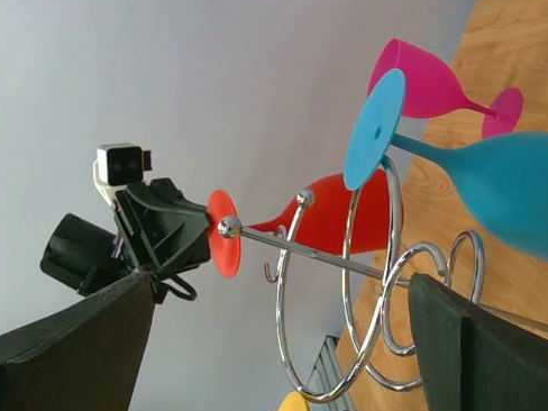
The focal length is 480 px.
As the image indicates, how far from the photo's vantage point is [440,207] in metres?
0.672

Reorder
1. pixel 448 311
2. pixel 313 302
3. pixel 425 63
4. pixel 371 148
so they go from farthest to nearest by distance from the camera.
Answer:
pixel 313 302, pixel 425 63, pixel 371 148, pixel 448 311

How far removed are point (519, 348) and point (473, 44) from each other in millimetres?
745

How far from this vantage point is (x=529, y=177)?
26.7 cm

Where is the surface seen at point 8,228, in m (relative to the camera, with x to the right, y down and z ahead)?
(-0.460, 0.041, 0.858)

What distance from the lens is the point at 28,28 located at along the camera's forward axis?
77.6 cm

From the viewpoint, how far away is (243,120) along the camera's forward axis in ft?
2.744

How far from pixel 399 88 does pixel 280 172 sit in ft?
1.987

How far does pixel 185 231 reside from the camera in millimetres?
459

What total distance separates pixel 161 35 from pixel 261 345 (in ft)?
1.953

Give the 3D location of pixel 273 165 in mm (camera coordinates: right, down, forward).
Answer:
(1, -70, 861)

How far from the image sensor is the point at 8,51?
783 mm

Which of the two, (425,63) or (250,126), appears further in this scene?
(250,126)

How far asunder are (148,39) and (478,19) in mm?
521

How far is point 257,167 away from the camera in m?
0.860

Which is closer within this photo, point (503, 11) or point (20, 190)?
point (503, 11)

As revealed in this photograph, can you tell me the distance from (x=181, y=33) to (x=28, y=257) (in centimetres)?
47.5

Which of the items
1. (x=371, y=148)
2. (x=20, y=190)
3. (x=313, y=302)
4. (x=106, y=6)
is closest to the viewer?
(x=371, y=148)

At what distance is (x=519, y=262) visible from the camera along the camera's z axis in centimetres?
47.7

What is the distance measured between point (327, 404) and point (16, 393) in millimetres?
840

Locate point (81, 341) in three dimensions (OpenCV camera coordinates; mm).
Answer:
(-40, 28, 101)

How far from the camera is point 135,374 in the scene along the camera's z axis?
0.135 metres

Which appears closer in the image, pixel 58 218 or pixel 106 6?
pixel 106 6
